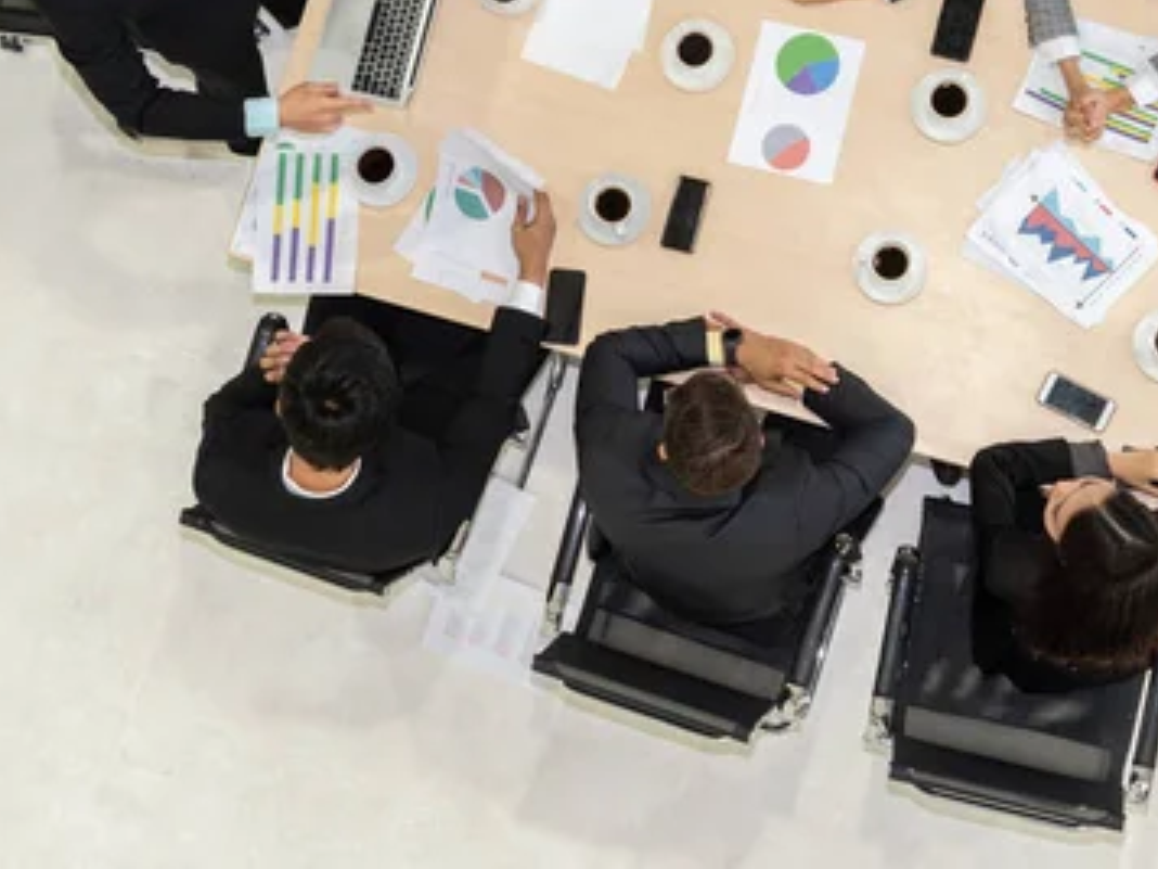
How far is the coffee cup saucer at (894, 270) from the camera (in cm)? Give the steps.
Opposite edges: (854, 269), (926, 269)
Real span parallel to the image plane ~ 12.9 cm
Span in pixels = 926 - 854 = 72 px
Focal length ~ 1770 px
Distance = focal length * real span / span in pixels = 1770 * 12.9 / 72 = 317.1 cm
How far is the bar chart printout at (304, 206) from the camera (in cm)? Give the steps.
Opposite edges: (309, 137), (304, 295)
Real span parallel to the image plane ~ 29.9 cm
Span in pixels = sqrt((309 - 304)**2 + (295 - 137)**2) = 158 px
Distance = focal length * real span / span in pixels = 1770 * 29.9 / 158 = 335.0 cm
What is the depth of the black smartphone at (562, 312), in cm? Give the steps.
Opposite edges: (568, 268), (561, 346)
Real span parallel to the image plane ~ 14.4 cm
Span in pixels = sqrt((568 - 561)**2 + (346 - 268)**2) = 78 px
Distance = focal length * real span / span in pixels = 1770 * 14.4 / 78 = 326.8 cm
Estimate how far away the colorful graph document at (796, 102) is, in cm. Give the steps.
Opposite edges: (813, 29), (778, 175)
Real span parallel to the image plane ~ 27.8 cm
Span in pixels = sqrt((813 - 778)**2 + (175 - 29)**2) = 150 px
Distance = focal length * real span / span in pixels = 1770 * 27.8 / 150 = 328.0 cm
